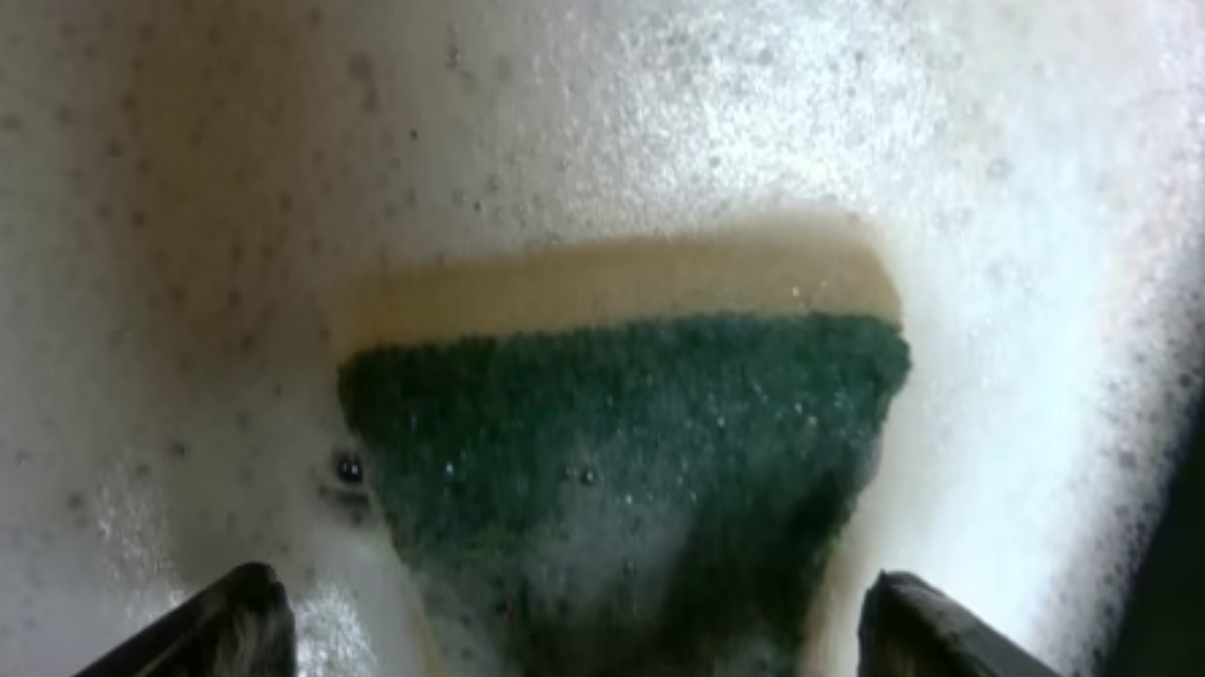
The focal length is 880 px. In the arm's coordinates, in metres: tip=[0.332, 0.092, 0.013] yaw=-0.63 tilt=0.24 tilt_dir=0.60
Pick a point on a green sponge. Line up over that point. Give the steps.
Green sponge: pixel (629, 461)
Spot straight below the gripper: (569, 611)
Gap right in the image: about 0.006 m
Gap up in the image: about 0.018 m
Image right, in the arm's axes = (cos(yaw), sin(yaw)) = (cos(-0.63), sin(-0.63)) = (0.808, -0.589)
Image up, in the arm's axes = (-sin(yaw), cos(yaw)) = (0.589, 0.808)
Move = gap right * image right + gap up * image up = 0.006 * (0.808, -0.589) + 0.018 * (0.589, 0.808) = (0.015, 0.011) m
Goal = tip + move = (0.332, 0.092) + (0.015, 0.011) = (0.347, 0.103) m
Length of the move = sqrt(0.015^2 + 0.011^2) = 0.019 m
Lined up before the move (within 0.02 m)? 0.019 < 0.02, so yes
